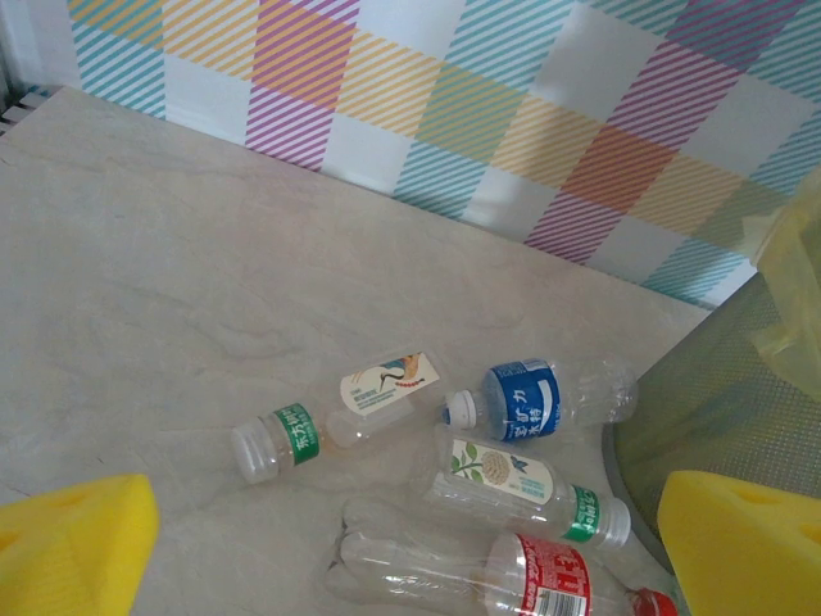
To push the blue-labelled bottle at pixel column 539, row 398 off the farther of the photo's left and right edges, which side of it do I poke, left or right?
right
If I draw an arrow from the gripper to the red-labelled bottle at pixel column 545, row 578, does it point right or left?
right
